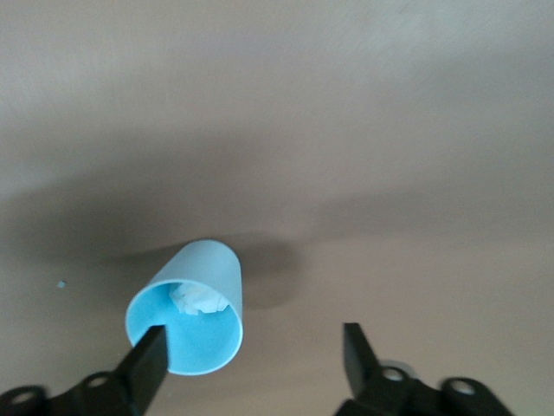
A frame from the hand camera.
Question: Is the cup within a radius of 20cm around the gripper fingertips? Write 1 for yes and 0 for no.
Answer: 1

